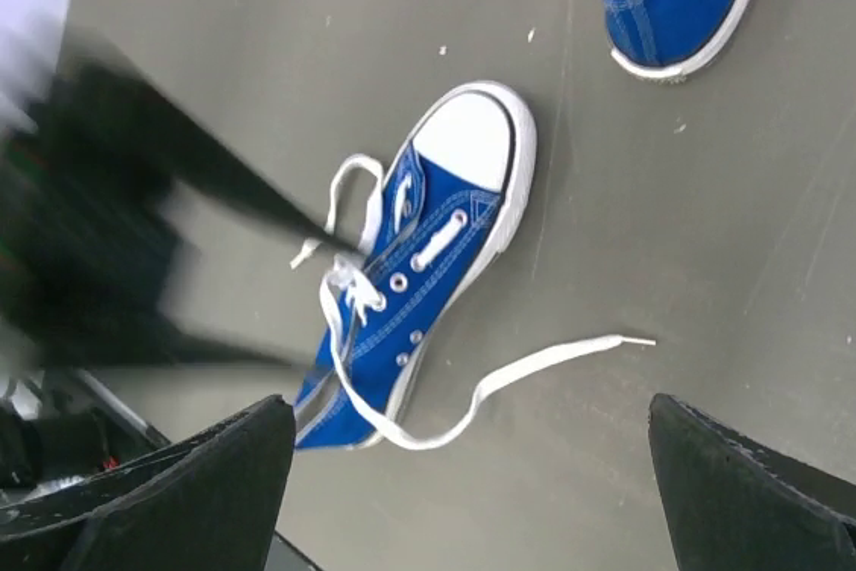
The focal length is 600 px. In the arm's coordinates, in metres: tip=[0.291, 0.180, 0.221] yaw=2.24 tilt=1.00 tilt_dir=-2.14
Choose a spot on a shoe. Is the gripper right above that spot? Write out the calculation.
Shoe: pixel (676, 9)
Where the gripper would land: (641, 378)
Error right in the picture ~ 0.030 m
Error up in the picture ~ 0.174 m
Picture right, in the arm's axes = (cos(yaw), sin(yaw)) = (cos(2.24), sin(2.24)) = (-0.620, 0.784)
Picture up, in the arm's axes = (-sin(yaw), cos(yaw)) = (-0.784, -0.620)
Move = error right * picture right + error up * picture up = 0.030 * (-0.620, 0.784) + 0.174 * (-0.784, -0.620) = (-0.155, -0.084) m
Target = tip + move = (0.291, 0.180) + (-0.155, -0.084) = (0.136, 0.096) m
Length of the move = sqrt((-0.155)**2 + (-0.084)**2) = 0.176 m
Lined up (within 0.02 m)? 0.176 >= 0.02, so no
